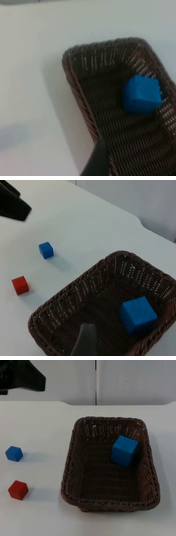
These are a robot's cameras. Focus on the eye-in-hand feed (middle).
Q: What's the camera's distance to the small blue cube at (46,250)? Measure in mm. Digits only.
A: 617
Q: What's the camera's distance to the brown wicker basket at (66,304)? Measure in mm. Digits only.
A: 488
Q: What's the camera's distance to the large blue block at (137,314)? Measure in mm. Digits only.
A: 457
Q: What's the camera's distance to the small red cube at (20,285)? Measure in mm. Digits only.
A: 535
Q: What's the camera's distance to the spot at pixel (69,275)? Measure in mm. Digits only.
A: 600
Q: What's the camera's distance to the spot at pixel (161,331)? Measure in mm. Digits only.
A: 435
